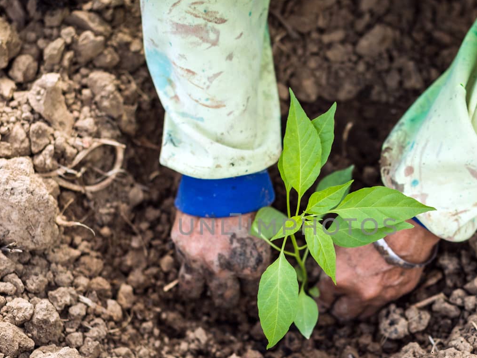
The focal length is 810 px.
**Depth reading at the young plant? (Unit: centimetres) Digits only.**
56.5

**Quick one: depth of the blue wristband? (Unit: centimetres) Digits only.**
63.4

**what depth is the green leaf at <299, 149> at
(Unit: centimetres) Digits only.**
56.0

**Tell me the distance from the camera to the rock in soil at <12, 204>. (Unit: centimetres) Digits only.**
58.7

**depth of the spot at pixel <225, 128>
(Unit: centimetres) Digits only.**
60.1

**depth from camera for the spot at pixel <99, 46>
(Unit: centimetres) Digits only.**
67.3

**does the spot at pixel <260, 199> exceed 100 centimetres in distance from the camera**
No

